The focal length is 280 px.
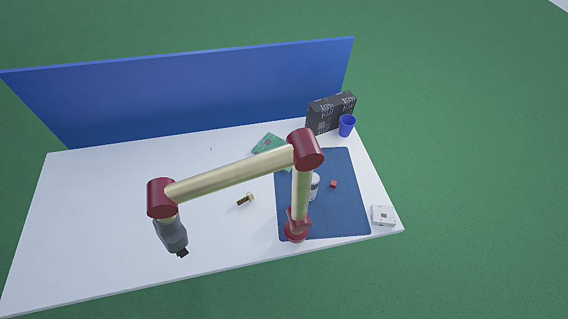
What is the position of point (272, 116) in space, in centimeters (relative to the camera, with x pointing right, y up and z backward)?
(-5.9, 22.6, -149.2)

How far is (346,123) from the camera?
128.5 centimetres

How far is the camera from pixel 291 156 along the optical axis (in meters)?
0.593

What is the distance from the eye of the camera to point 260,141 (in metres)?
1.235

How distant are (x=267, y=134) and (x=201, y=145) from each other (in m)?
0.295

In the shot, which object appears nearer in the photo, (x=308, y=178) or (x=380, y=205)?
(x=308, y=178)

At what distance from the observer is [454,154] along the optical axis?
2.376 m

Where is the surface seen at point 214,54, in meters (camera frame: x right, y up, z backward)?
(-0.278, 0.420, -1.130)

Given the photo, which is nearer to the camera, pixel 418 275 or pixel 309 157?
pixel 309 157

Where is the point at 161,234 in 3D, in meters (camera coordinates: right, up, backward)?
(-0.314, -0.192, -0.723)

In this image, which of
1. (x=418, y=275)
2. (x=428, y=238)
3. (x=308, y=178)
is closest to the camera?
(x=308, y=178)

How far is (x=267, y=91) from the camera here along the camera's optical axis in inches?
52.92

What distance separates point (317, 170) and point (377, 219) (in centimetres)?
30.6

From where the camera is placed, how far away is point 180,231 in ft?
2.415

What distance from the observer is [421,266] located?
1826mm

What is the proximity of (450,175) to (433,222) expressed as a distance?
482 mm

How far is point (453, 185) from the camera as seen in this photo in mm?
2197

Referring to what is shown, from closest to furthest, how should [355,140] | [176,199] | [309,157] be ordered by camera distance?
[309,157]
[176,199]
[355,140]

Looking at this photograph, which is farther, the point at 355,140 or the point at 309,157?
the point at 355,140

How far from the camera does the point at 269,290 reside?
1714mm

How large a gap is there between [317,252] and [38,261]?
4.621 ft

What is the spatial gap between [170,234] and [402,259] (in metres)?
1.621

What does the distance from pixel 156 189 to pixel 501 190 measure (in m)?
2.514
